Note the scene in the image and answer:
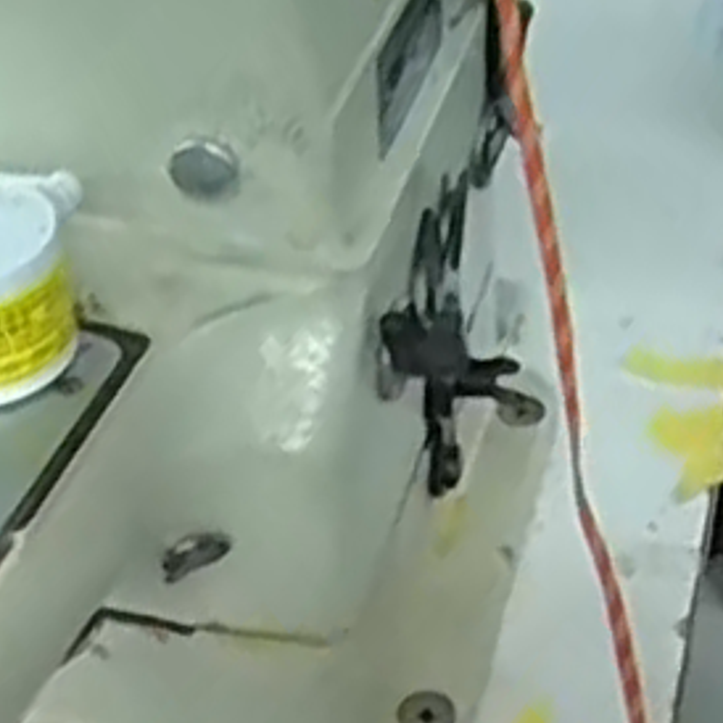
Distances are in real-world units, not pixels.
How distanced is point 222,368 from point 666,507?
20.7 cm

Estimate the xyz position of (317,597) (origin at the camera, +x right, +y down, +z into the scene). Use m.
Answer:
(-0.010, 0.056, 0.386)

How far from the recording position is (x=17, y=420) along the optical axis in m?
0.313

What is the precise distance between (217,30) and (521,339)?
0.259 metres

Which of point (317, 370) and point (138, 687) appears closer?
point (317, 370)

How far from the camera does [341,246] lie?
0.342 m

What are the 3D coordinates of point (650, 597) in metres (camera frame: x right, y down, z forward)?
(0.086, 0.070, 0.477)

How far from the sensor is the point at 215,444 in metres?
0.342

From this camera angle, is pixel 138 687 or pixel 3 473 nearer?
pixel 3 473

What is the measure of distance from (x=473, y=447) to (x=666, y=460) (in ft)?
0.201

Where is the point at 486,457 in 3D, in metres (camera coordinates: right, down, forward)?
(0.039, 0.030, 0.498)

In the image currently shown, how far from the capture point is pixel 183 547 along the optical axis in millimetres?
359

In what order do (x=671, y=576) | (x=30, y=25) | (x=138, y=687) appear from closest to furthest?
(x=30, y=25), (x=138, y=687), (x=671, y=576)

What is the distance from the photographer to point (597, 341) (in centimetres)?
55.4

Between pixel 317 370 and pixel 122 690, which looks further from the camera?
pixel 122 690

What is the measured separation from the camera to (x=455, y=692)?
445 millimetres

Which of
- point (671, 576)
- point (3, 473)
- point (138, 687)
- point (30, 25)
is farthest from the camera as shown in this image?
point (671, 576)

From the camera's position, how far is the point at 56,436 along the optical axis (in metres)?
0.310

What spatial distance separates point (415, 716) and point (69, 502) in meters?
0.157

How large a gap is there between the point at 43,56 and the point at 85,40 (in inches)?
0.45

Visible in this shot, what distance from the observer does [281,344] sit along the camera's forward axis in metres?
0.340

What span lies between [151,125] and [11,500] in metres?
0.084

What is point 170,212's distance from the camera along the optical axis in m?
0.342
